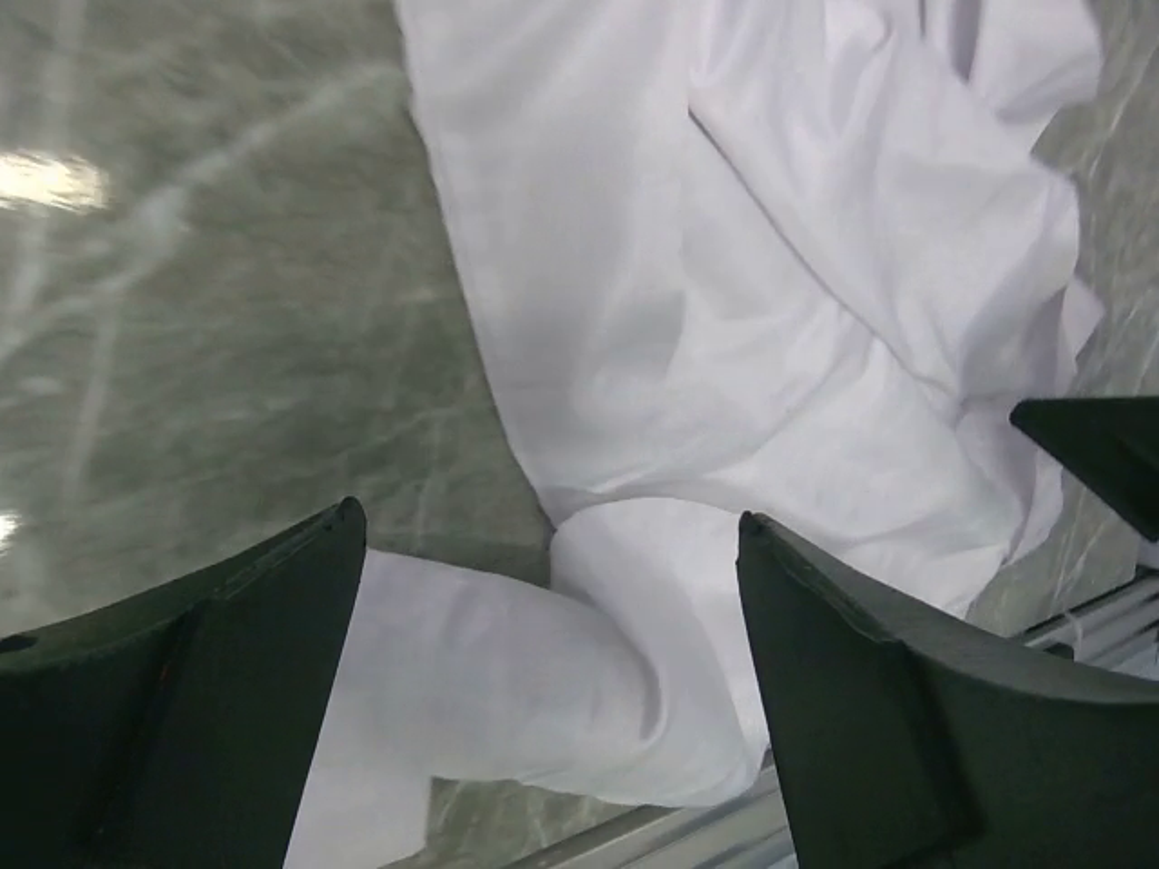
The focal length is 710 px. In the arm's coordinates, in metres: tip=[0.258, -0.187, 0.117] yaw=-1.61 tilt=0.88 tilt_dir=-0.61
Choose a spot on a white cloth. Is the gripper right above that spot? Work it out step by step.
White cloth: pixel (766, 239)
Where the gripper would land: (383, 442)
Error right in the picture ≈ 0.156 m
Error up in the picture ≈ 0.074 m
Picture right, in the arm's axes = (cos(yaw), sin(yaw)) = (cos(-1.61), sin(-1.61)) = (-0.039, -0.999)
Picture up, in the arm's axes = (-sin(yaw), cos(yaw)) = (0.999, -0.039)
Move = error right × picture right + error up × picture up = 0.156 × (-0.039, -0.999) + 0.074 × (0.999, -0.039) = (0.068, -0.159) m
Target = tip + move = (0.258, -0.187) + (0.068, -0.159) = (0.326, -0.346) m
Length of the move = √(0.068² + (-0.159)²) = 0.173 m
Lined up (within 0.02 m)? 0.173 ≥ 0.02, so no
